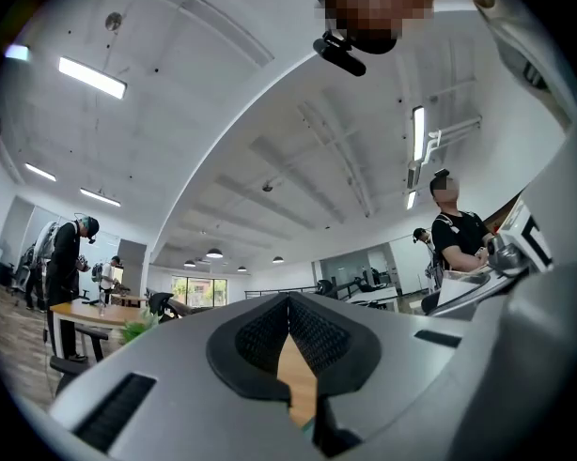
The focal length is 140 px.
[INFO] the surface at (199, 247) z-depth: 261.4 inches
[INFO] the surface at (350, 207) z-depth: 203.8 inches
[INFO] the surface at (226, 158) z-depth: 43.1 inches
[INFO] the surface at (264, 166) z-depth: 122.3 inches
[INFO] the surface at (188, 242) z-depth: 236.0 inches
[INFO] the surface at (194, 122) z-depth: 73.4 inches
